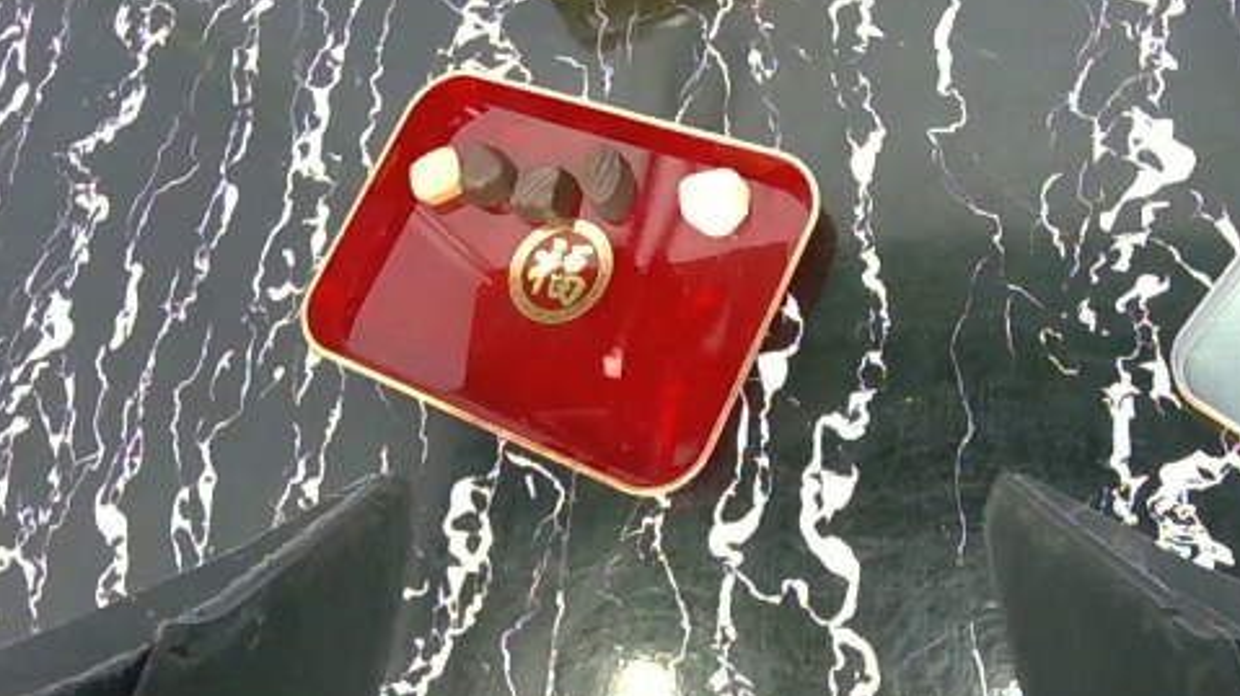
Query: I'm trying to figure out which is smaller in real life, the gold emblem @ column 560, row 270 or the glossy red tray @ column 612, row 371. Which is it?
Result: gold emblem
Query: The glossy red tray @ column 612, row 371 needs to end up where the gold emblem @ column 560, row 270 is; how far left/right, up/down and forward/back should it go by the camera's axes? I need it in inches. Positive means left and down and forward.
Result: (+1.1, -1.9, +1.0)
